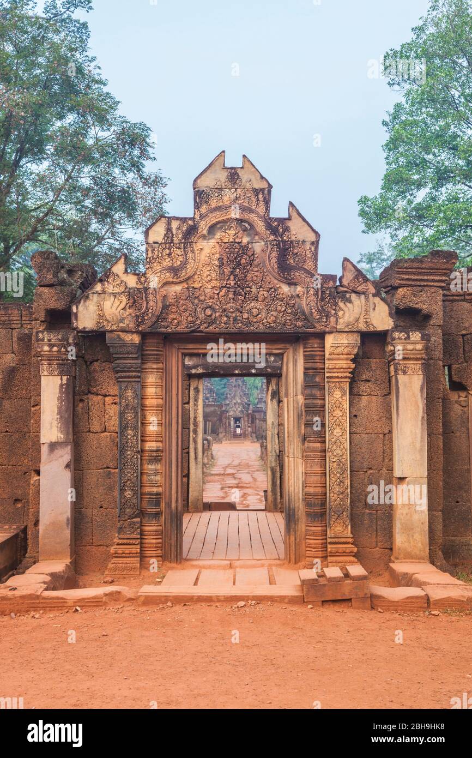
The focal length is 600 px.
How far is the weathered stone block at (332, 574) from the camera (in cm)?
540.0
